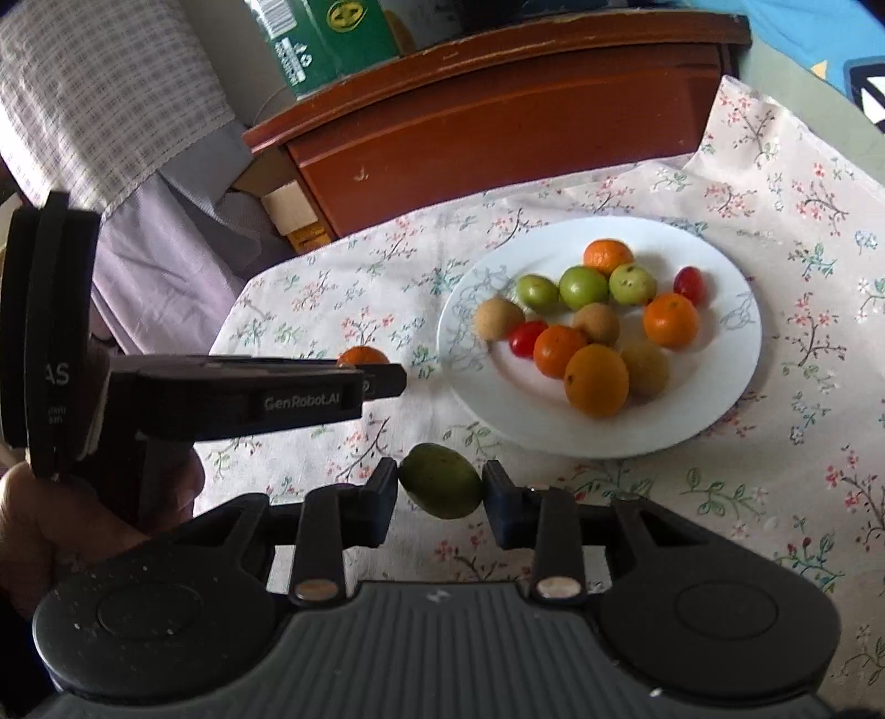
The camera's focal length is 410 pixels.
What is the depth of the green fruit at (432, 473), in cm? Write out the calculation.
Actual span ≈ 2.9 cm
Edges: (409, 452), (473, 511)
Span in the image = √((473 − 409)² + (511 − 452)²) = 87 px
Depth = focal length × actual span / span in the image = 410 × 2.9 / 87 = 13.7 cm
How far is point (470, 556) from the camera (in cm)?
18.0
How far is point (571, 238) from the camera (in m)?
0.290
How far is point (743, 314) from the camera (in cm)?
18.9
